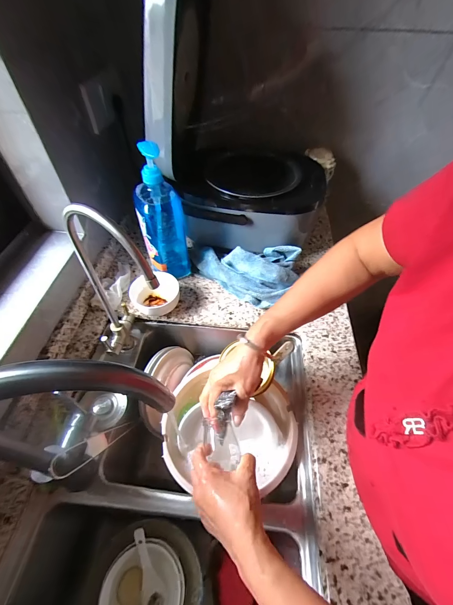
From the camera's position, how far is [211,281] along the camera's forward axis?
65.5cm

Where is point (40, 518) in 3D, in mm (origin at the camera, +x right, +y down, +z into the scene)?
(-282, 327, 406)

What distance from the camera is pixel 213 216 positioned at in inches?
23.32

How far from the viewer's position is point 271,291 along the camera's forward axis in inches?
22.85

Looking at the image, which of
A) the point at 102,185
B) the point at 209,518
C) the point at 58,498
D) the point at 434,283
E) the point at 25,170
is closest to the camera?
the point at 434,283

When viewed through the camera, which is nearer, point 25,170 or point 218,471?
point 218,471

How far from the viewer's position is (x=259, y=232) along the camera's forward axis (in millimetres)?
625

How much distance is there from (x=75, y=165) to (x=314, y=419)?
0.664m

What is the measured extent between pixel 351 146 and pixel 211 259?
53.4 cm

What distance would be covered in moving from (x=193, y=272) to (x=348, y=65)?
61.2 centimetres

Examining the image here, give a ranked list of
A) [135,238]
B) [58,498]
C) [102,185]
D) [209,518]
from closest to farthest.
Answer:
[209,518], [58,498], [102,185], [135,238]

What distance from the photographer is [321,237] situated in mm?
762

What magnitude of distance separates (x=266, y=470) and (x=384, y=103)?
89.4 centimetres

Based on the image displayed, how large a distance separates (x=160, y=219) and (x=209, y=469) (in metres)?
0.432

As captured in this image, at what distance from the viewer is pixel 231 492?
1.083ft

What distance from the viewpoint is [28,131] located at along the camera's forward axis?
443 mm

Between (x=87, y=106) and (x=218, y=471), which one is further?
(x=87, y=106)

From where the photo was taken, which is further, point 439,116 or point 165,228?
point 439,116

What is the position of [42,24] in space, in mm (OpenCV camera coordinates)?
(-411, -619, 598)

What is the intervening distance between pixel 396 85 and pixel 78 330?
0.941 m

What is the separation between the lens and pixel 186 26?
0.506m

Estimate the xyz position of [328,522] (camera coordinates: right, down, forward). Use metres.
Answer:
(0.145, 0.311, 0.380)

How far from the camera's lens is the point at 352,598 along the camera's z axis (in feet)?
1.096
